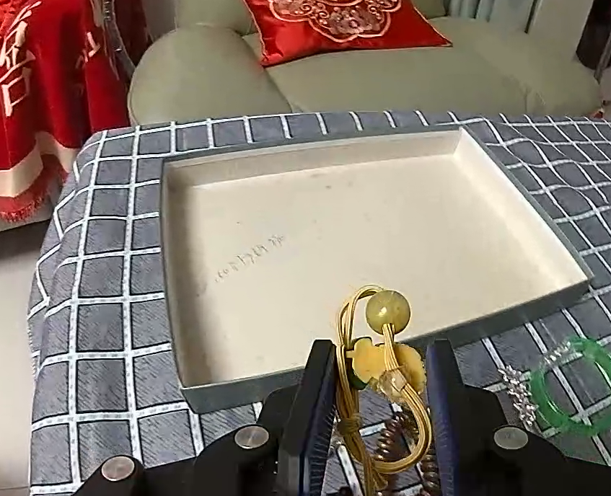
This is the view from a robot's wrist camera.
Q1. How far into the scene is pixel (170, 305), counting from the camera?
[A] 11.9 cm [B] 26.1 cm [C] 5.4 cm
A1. B

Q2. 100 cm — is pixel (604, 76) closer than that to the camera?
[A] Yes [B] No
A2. B

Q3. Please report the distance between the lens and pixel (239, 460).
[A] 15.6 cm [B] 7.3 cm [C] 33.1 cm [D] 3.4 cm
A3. B

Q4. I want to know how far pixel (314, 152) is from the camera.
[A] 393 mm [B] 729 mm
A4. A

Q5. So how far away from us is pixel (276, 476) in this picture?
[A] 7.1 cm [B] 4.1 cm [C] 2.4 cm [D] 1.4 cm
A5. A

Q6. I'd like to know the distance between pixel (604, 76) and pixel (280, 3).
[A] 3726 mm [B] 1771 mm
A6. B

